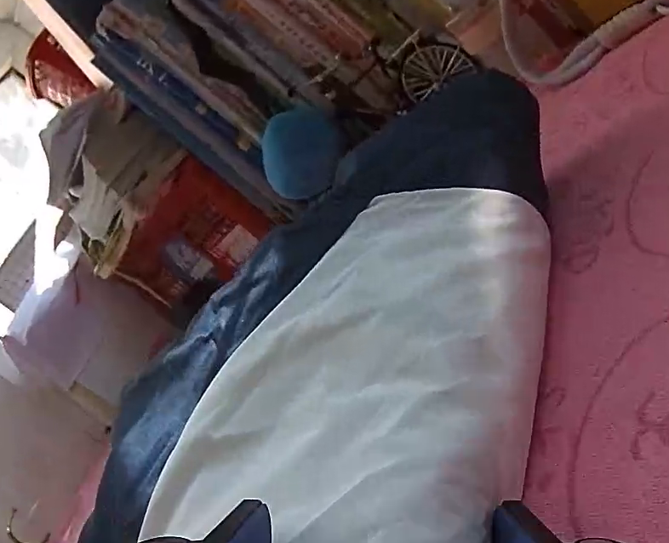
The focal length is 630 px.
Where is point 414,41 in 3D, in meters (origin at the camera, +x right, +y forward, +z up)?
(0.056, 0.451, 0.172)

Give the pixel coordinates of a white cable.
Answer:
(607, 32)

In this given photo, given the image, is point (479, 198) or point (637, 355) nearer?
point (637, 355)

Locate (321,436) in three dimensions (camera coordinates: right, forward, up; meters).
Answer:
(-0.004, 0.164, -0.043)

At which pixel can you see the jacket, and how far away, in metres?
(360, 373), 0.174 metres

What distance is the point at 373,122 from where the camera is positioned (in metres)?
0.516

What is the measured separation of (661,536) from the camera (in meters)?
0.124

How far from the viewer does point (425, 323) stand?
0.188 m

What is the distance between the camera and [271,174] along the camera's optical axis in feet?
1.772

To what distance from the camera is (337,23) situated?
478mm

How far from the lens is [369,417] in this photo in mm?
164

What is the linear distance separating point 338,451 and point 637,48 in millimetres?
266

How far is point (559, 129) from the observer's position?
1.025 ft

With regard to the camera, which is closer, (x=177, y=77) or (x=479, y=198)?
(x=479, y=198)

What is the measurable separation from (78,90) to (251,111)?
0.758 ft

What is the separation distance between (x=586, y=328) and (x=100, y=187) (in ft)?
1.783

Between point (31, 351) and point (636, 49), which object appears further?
point (31, 351)

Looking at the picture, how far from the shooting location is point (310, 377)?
181 millimetres

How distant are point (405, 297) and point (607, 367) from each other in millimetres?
65
